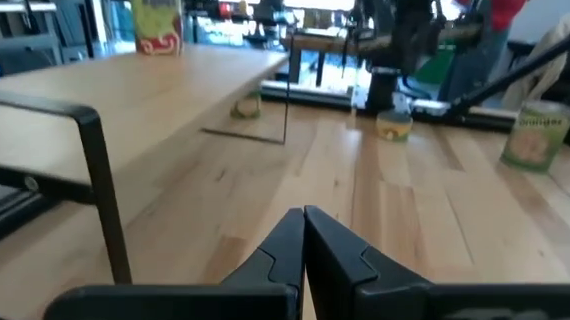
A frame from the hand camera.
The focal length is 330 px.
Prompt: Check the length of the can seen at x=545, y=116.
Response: The span of the can seen at x=545, y=116 along its longest direction is 108 mm.

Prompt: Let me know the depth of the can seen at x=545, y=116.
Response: From the viewpoint of this photo, the can seen at x=545, y=116 is 486 mm away.

